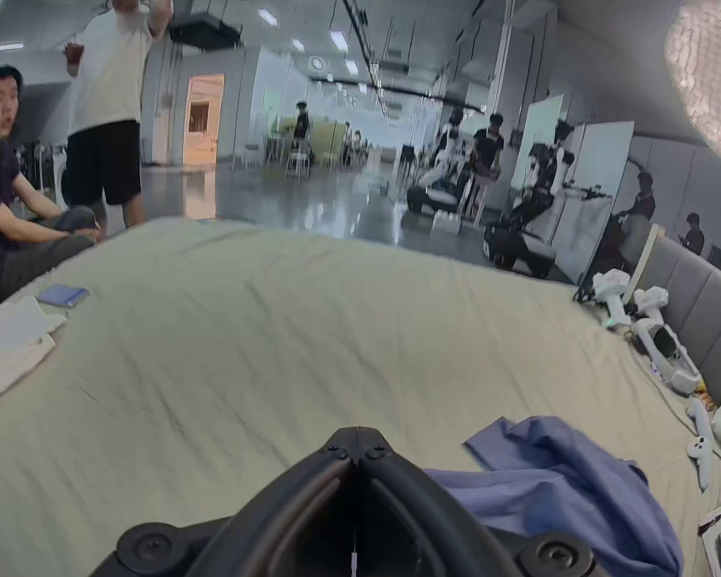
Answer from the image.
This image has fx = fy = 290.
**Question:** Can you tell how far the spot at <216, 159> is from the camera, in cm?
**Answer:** 588.8 cm.

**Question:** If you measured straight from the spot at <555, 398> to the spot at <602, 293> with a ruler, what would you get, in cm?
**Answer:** 61.3 cm.

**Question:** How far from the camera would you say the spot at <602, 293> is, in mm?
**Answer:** 764 mm.

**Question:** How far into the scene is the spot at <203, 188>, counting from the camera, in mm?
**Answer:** 3790 mm.

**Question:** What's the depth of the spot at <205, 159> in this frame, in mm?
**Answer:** 5856 mm.

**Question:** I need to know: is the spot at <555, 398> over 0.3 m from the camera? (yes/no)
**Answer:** Yes.

